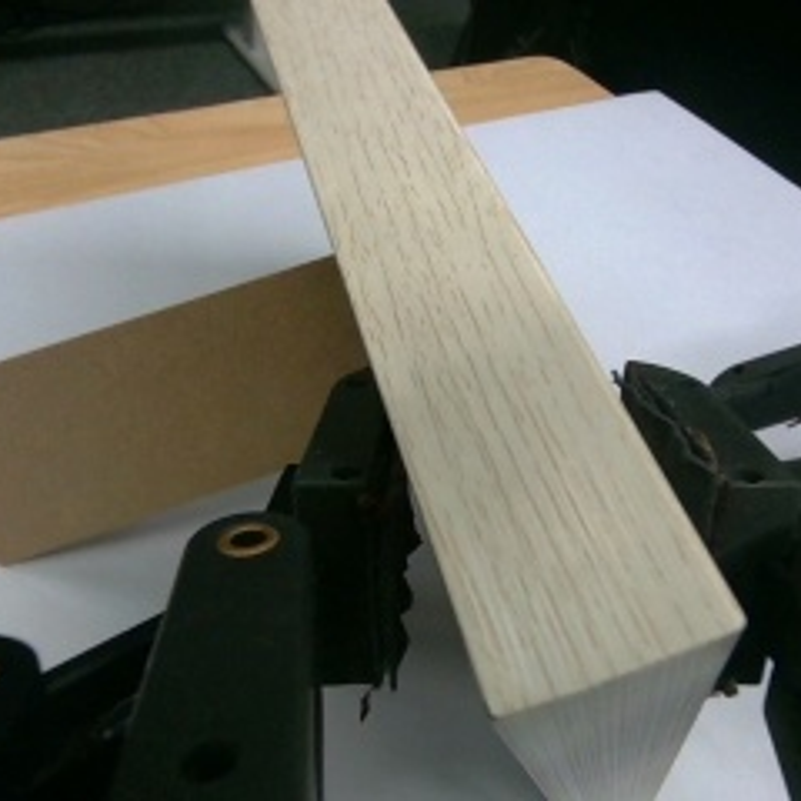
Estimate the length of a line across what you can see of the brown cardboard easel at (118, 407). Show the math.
Actual size ≈ 5.4 cm
Edge pixels: (94, 331), (152, 512)
Size in the image = √((152 − 94)² + (512 − 331)²) = 190 px
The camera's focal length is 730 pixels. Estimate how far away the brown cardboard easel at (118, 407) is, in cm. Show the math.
Distance from the camera = focal length × actual size / size in the image = 730 × 5.4 / 190 = 20.7 cm
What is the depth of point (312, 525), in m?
0.079
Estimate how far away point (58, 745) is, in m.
0.061
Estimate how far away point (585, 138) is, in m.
0.494
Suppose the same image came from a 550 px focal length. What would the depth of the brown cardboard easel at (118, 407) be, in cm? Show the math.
Distance from the camera = focal length × actual size / size in the image = 550 × 5.4 / 190 = 15.6 cm
